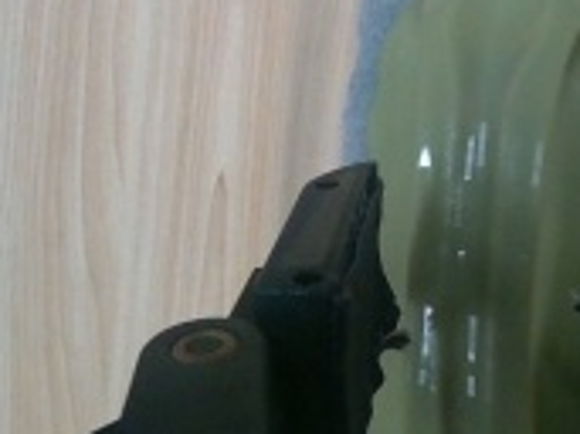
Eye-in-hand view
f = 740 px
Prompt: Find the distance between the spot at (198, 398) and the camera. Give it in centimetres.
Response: about 6.7 cm

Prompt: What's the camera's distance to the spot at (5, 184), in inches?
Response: about 12.5 in

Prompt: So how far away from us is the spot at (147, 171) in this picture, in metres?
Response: about 0.265 m

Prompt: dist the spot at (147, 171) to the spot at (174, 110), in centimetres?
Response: about 2.5 cm

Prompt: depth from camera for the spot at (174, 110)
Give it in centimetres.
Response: about 25.4 cm

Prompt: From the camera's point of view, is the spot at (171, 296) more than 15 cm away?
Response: yes

